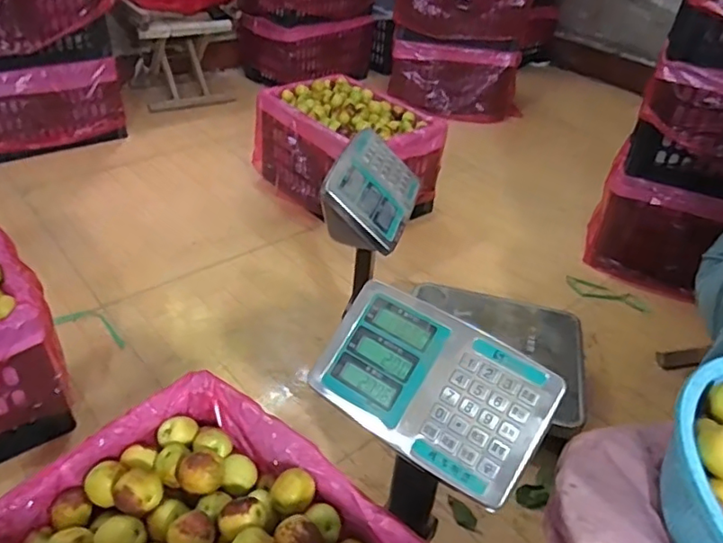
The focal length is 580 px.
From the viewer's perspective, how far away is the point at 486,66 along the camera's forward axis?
215.5 centimetres

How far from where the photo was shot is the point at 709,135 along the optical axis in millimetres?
1222

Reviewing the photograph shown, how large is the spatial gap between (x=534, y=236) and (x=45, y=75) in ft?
4.882

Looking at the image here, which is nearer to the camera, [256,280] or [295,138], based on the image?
[256,280]

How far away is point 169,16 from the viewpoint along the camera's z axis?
6.545 feet

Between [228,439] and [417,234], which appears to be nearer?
[228,439]

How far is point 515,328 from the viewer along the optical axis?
110.8 cm

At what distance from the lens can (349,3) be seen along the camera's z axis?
2307 millimetres

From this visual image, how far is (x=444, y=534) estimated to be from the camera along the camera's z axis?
0.871 m

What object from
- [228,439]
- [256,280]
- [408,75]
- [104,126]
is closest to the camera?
[228,439]

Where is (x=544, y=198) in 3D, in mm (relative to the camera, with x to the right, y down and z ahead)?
(550, -220, 1736)

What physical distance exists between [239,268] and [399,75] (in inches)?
49.33

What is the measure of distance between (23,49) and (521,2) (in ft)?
5.279

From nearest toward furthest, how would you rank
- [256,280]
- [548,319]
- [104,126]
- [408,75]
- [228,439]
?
[228,439], [548,319], [256,280], [104,126], [408,75]

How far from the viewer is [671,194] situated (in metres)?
1.308

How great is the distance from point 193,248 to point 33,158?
2.446 feet

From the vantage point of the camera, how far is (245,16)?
7.541ft

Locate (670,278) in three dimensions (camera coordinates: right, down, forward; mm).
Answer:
(729, 16, 1364)

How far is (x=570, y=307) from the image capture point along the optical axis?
1.341 m

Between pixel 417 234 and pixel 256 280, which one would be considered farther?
pixel 417 234

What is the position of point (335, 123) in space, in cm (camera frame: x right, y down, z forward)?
(-6.8, -39.3, 153.5)

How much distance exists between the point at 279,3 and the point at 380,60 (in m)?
0.588

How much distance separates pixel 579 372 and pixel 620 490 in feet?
1.926
